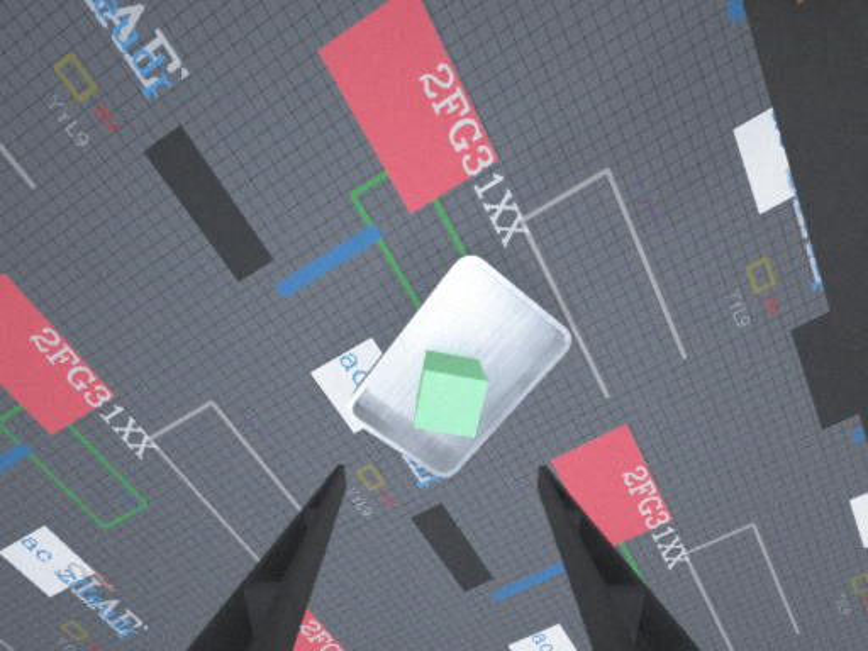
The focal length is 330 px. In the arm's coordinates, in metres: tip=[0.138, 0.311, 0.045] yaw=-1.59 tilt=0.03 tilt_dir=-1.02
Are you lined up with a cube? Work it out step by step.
Cube: pixel (450, 394)
Where the gripper would land: (436, 380)
Offset right in the picture ≈ 0.008 m
Offset up in the picture ≈ -0.009 m
Picture right, in the arm's axes = (cos(yaw), sin(yaw)) = (cos(-1.59), sin(-1.59)) = (-0.019, -1.000)
Picture up, in the arm's axes = (-sin(yaw), cos(yaw)) = (1.000, -0.019)
Move = offset right × picture right + offset up × picture up = 0.008 × (-0.019, -1.000) + (-0.009) × (1.000, -0.019) = (-0.009, -0.008) m
Goal = tip + move = (0.138, 0.311) + (-0.009, -0.008) = (0.129, 0.303) m
Distance to move = √((-0.009)² + (-0.008)²) = 0.012 m
Lined up (within 0.02 m)? 0.012 < 0.02, so yes
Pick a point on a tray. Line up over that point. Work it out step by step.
Tray: pixel (467, 333)
Where the gripper would land: (436, 380)
Offset right in the picture ≈ 0.023 m
Offset up in the picture ≈ 0.019 m
Picture right, in the arm's axes = (cos(yaw), sin(yaw)) = (cos(-1.59), sin(-1.59)) = (-0.019, -1.000)
Picture up, in the arm's axes = (-sin(yaw), cos(yaw)) = (1.000, -0.019)
Move = offset right × picture right + offset up × picture up = 0.023 × (-0.019, -1.000) + 0.019 × (1.000, -0.019) = (0.019, -0.023) m
Goal = tip + move = (0.138, 0.311) + (0.019, -0.023) = (0.157, 0.288) m
Distance to move = √(0.019² + (-0.023)²) = 0.030 m
Lined up before the move (within 0.02 m)? 0.030 ≥ 0.02, so no
